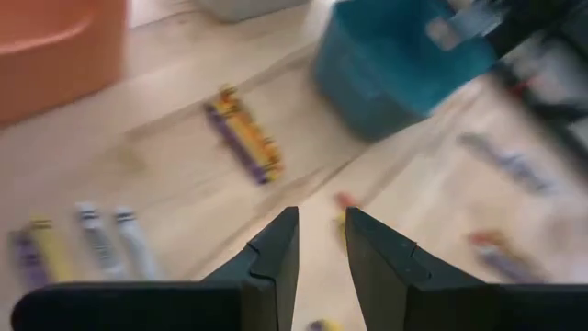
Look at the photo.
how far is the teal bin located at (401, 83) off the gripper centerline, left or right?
Right 13.0 cm.
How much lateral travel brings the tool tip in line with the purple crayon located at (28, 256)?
Left 17.1 cm.
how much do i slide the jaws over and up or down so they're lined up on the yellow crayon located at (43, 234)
Left 16.9 cm, down 4.7 cm.
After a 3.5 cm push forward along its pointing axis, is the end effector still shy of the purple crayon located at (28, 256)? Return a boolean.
True
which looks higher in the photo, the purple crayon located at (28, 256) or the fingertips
The fingertips.
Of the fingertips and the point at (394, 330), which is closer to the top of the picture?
The fingertips.
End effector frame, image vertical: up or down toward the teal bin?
Up.
